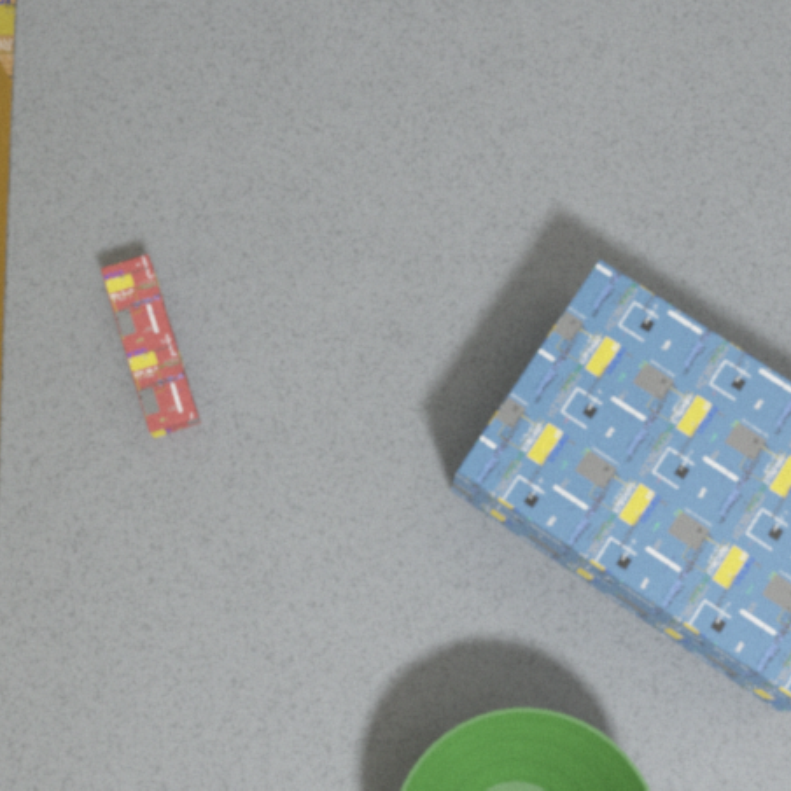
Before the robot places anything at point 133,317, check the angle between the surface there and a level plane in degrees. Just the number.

0

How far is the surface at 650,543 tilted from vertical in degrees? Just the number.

90

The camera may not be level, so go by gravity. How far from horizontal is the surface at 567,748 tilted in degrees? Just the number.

60

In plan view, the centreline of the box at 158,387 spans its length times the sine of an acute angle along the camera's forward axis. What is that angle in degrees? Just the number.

72

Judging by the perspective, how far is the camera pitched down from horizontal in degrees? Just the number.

79

